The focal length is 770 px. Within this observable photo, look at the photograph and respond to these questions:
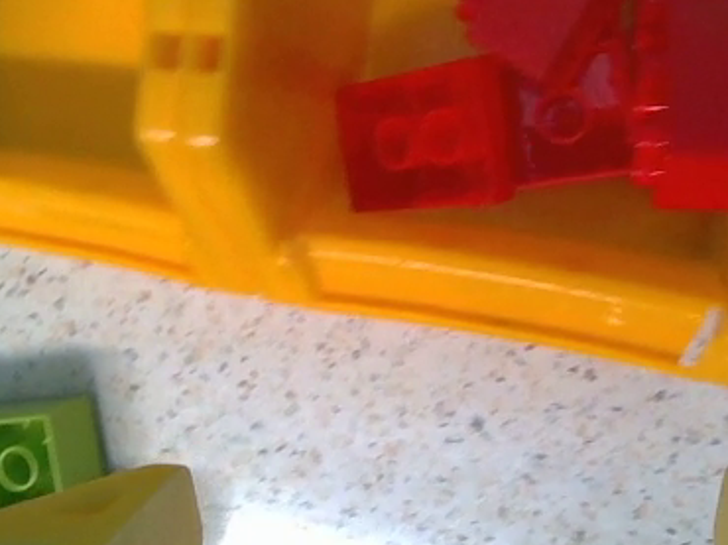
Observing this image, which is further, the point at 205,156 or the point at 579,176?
the point at 579,176

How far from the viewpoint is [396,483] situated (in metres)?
0.23

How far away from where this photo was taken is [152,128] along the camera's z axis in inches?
5.84

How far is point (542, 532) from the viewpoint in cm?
21.9

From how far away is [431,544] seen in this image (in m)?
0.23

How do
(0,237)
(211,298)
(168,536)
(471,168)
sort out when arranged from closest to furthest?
(168,536)
(471,168)
(0,237)
(211,298)

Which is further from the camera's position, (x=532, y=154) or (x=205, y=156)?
(x=532, y=154)

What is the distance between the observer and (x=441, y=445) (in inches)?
8.83

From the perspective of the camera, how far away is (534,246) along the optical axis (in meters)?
0.18

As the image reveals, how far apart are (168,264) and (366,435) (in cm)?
7.6

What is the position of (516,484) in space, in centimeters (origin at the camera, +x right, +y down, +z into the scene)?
(4.3, 6.0, 21.9)

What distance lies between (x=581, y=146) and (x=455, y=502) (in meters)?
0.11

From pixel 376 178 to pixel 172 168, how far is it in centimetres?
5.5

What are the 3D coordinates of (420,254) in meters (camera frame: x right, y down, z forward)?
(0.013, -0.004, 0.171)

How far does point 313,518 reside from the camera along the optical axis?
24.0cm

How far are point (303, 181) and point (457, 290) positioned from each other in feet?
0.14

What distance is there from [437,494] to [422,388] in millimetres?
32

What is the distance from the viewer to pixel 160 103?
0.482 ft

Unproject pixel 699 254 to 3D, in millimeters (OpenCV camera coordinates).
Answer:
(86, -4, 191)

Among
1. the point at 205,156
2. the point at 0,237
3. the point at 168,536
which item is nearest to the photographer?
the point at 168,536

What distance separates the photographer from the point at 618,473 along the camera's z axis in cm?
21.0

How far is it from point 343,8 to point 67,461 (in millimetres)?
155

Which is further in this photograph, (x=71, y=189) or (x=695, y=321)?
(x=71, y=189)
